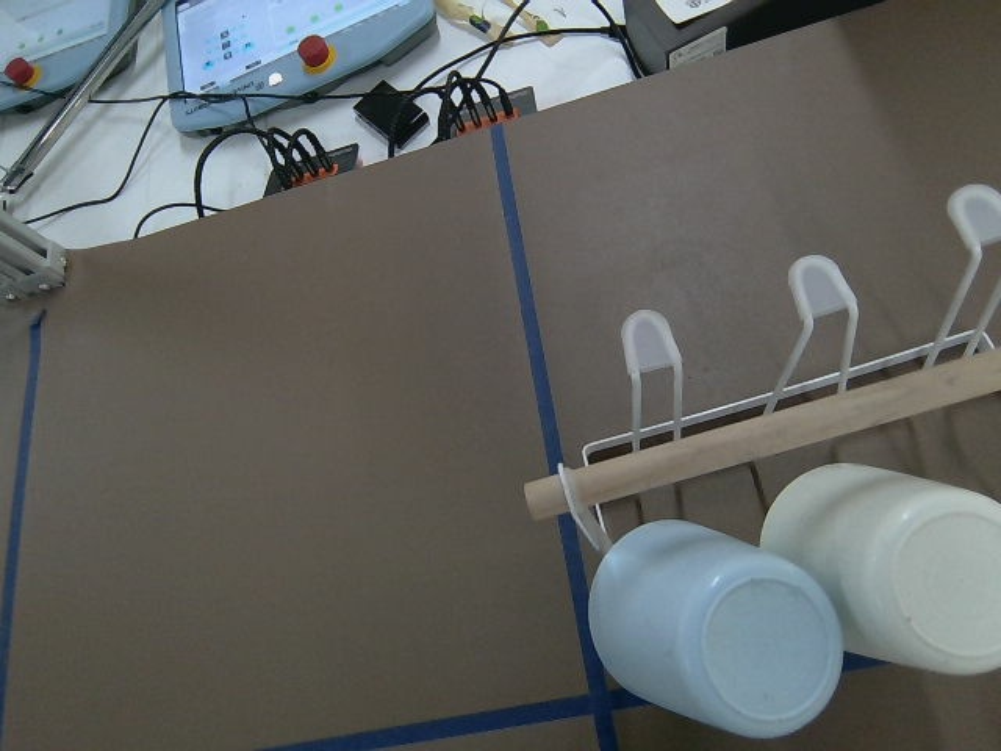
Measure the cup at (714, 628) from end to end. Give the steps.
Real size ≈ 9.8 cm
Edge pixels: (593, 581), (837, 677)
Size in the image = √((837 - 593)² + (677 - 581)²) = 262 px
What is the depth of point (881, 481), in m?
0.267
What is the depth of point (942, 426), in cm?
39.0
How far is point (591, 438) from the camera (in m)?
0.437
